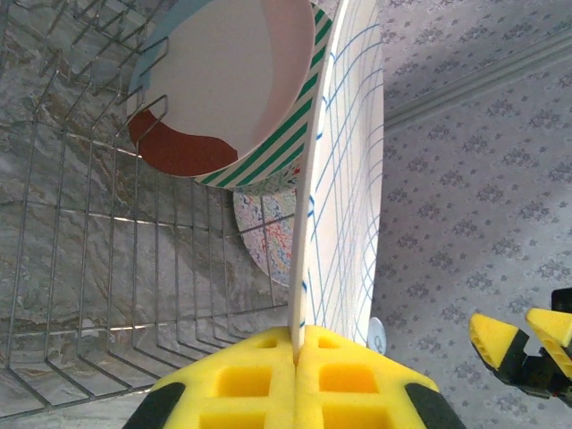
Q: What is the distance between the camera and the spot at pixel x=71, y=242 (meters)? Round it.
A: 0.35 m
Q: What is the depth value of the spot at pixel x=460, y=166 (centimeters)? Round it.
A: 78 cm
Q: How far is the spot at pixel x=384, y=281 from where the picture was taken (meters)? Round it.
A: 0.84 m
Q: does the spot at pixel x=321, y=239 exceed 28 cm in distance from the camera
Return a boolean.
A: false
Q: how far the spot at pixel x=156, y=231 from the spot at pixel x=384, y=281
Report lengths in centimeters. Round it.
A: 59 cm
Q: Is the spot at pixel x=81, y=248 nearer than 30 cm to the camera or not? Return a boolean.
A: false
